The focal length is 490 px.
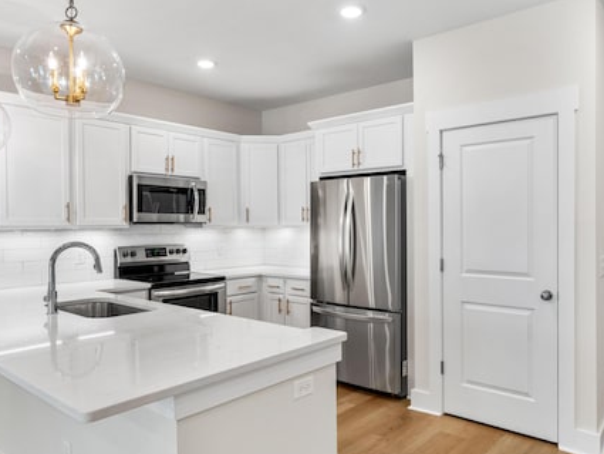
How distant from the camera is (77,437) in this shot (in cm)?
206

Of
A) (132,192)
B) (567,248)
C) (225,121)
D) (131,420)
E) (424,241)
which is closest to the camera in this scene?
(131,420)

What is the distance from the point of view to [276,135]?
546cm

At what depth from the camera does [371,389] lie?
390 cm

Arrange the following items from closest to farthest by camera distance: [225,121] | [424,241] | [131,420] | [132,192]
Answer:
[131,420] < [424,241] < [132,192] < [225,121]

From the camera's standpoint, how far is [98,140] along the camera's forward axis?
4.05 metres

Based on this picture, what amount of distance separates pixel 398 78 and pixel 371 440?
10.3 ft

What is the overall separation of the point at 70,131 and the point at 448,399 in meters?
3.47

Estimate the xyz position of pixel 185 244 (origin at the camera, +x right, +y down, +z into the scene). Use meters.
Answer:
(-1.17, 0.17, 4.98)

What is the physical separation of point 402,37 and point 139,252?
2894mm

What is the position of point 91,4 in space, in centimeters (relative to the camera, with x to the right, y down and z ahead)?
(-127, -135, 305)

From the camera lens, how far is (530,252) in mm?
3004

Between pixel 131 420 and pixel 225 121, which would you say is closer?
pixel 131 420

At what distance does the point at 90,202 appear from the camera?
13.1 ft

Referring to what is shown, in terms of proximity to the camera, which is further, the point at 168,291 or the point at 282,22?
the point at 168,291

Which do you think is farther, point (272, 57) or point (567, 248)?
point (272, 57)

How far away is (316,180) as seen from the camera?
475cm

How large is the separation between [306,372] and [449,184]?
193cm

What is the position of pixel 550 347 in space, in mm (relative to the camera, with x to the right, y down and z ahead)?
(1524, 739, 2923)

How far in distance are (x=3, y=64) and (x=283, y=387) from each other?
3.43m

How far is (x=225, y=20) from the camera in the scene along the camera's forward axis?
3.28m

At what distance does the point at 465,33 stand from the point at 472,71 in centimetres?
27

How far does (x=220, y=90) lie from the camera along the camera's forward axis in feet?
16.3
